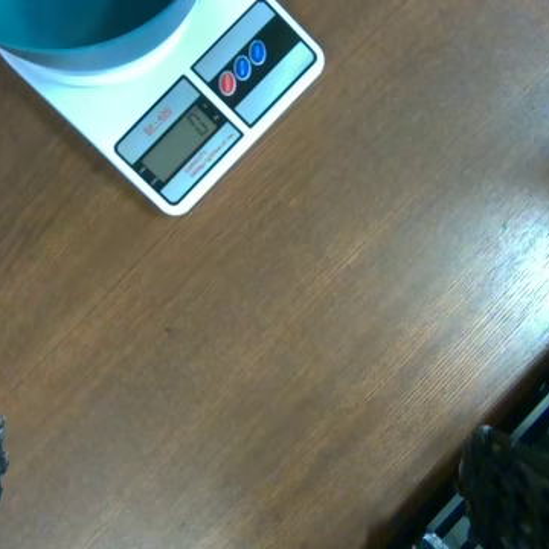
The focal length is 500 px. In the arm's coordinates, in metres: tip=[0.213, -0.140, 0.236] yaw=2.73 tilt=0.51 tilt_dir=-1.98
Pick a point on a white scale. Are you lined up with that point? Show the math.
White scale: at (171, 113)
Spot straight below the gripper: (239, 342)
Gap right in the image: about -0.047 m
Gap up in the image: about 0.151 m
Image right, in the arm's axes = (cos(yaw), sin(yaw)) = (cos(2.73), sin(2.73)) = (-0.916, 0.400)
Image up, in the arm's axes = (-sin(yaw), cos(yaw)) = (-0.400, -0.916)
Move = gap right * image right + gap up * image up = -0.047 * (-0.916, 0.400) + 0.151 * (-0.400, -0.916) = (-0.017, -0.157) m
Target = tip + move = (0.213, -0.140) + (-0.017, -0.157) = (0.196, -0.297) m
Distance to move = sqrt((-0.017)^2 + (-0.157)^2) = 0.158 m
Lined up (within 0.02 m)? 0.158 >= 0.02, so no
